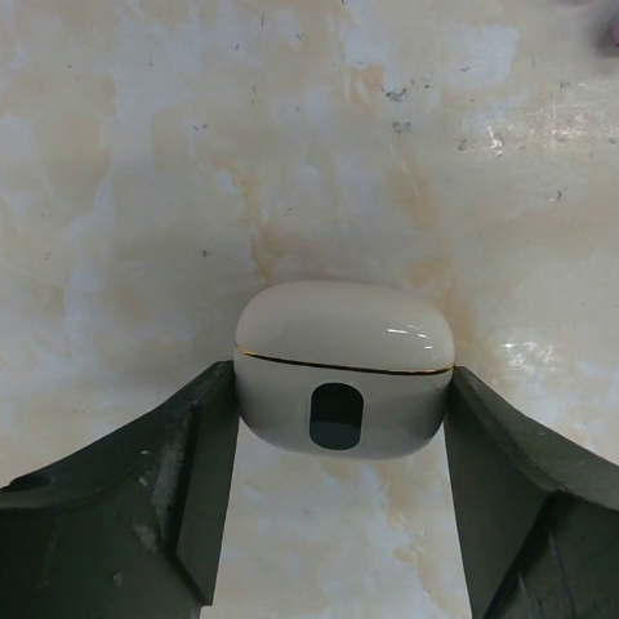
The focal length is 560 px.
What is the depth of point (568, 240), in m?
0.136
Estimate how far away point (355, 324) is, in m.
0.125
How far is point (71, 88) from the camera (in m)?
0.132
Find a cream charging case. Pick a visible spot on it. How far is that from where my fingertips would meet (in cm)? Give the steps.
Where the fingertips would meet: at (339, 382), depth ≈ 14.9 cm
Cream charging case: at (343, 344), depth ≈ 12.4 cm
Ahead = object depth − fingertip depth = 12.4 − 14.9 = -2.5 cm
Right of the fingertips ≈ 0.1 cm
Down from the fingertips ≈ -1.1 cm
Distance = √(ahead² + right² + down²) = √((-2.5)² + 0.1² + (-1.1)²) = 2.7 cm
